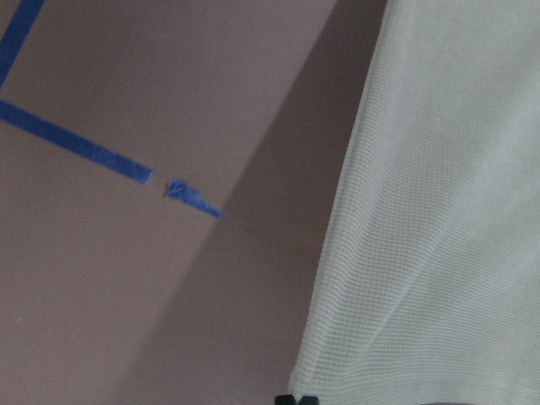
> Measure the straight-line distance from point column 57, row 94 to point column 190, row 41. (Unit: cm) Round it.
8 cm
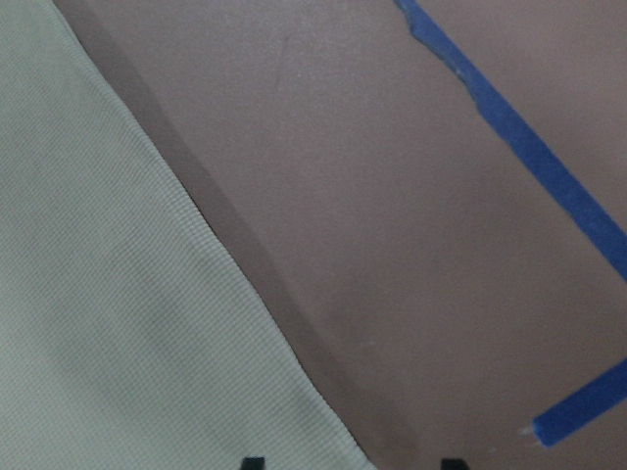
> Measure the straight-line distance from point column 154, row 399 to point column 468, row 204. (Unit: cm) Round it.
14 cm
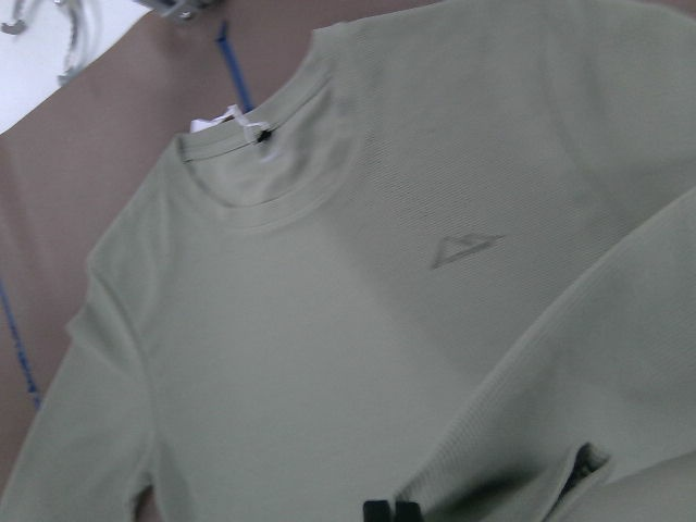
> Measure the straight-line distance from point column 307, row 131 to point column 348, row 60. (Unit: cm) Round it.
6 cm
